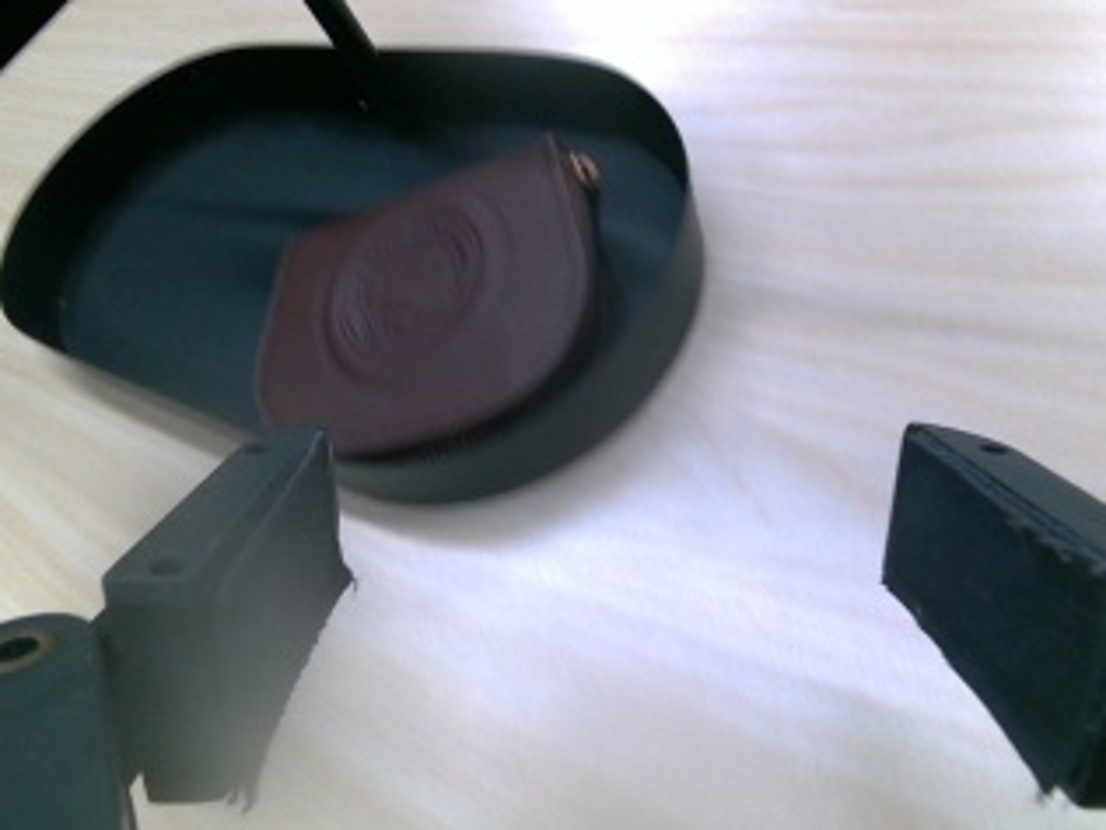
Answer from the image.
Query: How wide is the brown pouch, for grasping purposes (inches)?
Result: 4.2
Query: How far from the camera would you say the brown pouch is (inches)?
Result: 8.4
